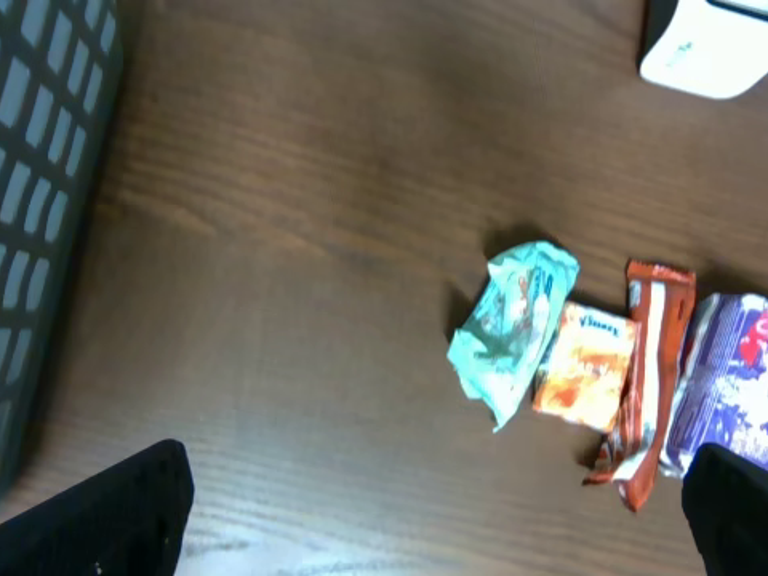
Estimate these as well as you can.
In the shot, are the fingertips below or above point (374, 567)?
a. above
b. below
a
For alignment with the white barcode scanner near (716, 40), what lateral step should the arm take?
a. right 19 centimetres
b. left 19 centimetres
a
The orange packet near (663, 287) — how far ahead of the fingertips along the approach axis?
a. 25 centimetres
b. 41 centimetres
a
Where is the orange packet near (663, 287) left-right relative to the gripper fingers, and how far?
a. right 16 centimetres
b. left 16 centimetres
a
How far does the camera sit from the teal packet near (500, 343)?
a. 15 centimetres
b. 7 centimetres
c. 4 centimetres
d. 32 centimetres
d
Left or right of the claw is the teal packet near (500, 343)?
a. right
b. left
a
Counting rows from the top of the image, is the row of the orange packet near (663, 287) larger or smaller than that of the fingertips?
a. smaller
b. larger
a
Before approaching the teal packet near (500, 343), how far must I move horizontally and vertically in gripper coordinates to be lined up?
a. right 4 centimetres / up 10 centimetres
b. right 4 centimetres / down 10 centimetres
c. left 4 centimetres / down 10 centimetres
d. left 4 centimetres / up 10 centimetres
b
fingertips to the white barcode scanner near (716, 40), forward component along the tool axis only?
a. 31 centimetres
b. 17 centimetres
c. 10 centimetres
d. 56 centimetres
a
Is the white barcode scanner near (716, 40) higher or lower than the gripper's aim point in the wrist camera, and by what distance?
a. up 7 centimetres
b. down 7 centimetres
a
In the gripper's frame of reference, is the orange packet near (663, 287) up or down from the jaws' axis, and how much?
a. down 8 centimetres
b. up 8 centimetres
a
